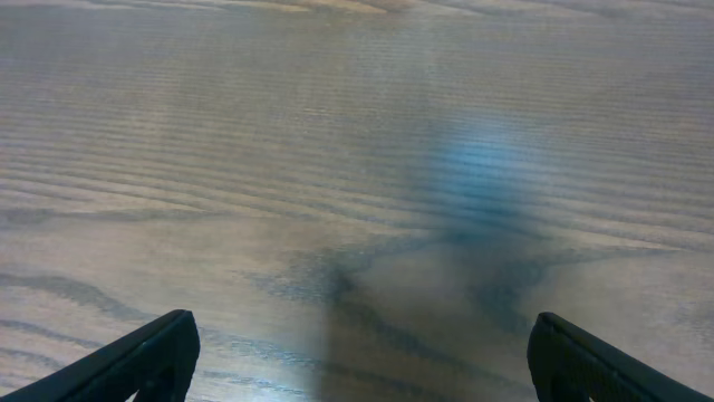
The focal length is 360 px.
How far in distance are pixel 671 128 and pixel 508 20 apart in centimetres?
13.1

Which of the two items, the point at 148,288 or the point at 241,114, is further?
the point at 241,114

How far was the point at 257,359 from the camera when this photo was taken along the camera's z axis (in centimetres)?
18.4

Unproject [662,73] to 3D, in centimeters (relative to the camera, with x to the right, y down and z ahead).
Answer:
(20.2, -8.6, 23.9)

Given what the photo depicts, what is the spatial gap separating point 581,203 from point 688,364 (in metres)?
0.088

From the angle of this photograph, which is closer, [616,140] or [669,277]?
[669,277]

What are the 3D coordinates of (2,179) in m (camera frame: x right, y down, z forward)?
(-0.239, -0.015, 0.241)

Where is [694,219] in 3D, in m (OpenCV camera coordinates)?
(0.184, 0.010, 0.196)

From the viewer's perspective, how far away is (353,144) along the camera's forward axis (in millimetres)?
233

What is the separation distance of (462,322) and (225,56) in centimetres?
24.9

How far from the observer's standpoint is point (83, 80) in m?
0.274

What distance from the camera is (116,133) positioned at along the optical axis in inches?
9.87

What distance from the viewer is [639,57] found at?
0.246 m

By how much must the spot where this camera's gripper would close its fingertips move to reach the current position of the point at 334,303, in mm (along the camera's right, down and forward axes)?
(-12, 20, 97)

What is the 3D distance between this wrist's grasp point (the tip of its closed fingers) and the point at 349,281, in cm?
10.2

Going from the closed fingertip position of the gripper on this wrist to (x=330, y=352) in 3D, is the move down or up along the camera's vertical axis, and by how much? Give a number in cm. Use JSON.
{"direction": "down", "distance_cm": 4.2}

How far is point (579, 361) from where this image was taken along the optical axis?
0.074 meters

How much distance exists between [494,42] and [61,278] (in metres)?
0.319

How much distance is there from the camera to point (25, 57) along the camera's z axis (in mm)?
289

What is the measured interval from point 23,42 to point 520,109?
39.3 cm

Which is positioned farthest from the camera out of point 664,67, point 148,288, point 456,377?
point 664,67

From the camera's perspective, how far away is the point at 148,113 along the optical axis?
25.7 cm

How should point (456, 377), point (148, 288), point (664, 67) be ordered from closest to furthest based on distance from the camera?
1. point (456, 377)
2. point (148, 288)
3. point (664, 67)

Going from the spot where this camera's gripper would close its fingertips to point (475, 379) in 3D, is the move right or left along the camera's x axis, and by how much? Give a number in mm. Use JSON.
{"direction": "right", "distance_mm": 57}

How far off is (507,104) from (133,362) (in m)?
0.239

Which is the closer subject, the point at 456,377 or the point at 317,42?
the point at 456,377

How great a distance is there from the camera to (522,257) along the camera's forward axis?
0.195 meters
